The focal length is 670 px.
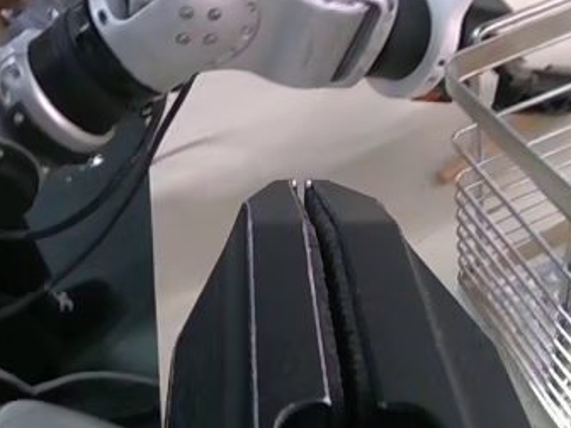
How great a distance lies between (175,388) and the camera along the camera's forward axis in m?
0.065

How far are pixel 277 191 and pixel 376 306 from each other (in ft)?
0.079

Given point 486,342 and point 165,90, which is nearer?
point 486,342

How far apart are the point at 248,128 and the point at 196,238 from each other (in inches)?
3.73

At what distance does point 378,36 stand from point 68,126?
14.9 centimetres

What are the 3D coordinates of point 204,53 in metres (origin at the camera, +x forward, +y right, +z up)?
(0.287, -0.035, 0.071)

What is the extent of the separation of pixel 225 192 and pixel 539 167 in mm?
220

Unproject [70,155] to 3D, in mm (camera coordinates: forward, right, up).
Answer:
(314, -104, 29)

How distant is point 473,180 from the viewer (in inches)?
10.23

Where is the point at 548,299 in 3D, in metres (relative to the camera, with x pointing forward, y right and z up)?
(0.229, 0.083, -0.027)

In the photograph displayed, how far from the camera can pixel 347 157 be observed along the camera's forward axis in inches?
15.17

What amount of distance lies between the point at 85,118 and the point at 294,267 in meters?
0.255

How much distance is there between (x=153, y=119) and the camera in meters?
0.352

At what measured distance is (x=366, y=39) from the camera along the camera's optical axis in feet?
0.994

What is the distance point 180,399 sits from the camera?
0.208ft

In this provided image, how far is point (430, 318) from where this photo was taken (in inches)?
2.73

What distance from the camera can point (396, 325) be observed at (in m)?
0.068

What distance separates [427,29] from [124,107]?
0.147 meters

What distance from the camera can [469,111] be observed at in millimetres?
224
